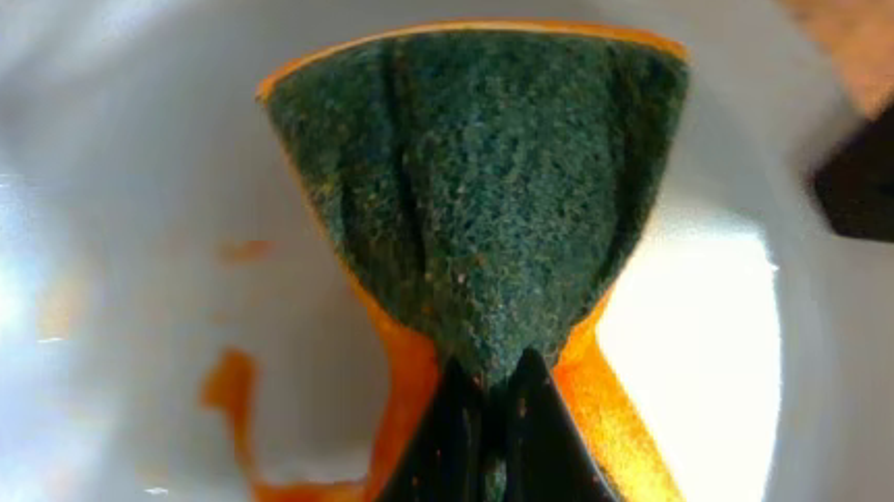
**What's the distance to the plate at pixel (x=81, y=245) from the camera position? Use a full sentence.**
The camera sees the plate at pixel (x=81, y=245) at a depth of 13.2 centimeters.

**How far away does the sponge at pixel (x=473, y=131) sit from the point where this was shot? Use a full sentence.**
The z-distance from the camera to the sponge at pixel (x=473, y=131) is 9.4 centimeters.

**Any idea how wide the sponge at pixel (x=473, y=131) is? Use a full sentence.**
Width-wise, the sponge at pixel (x=473, y=131) comes in at 5.3 centimeters.

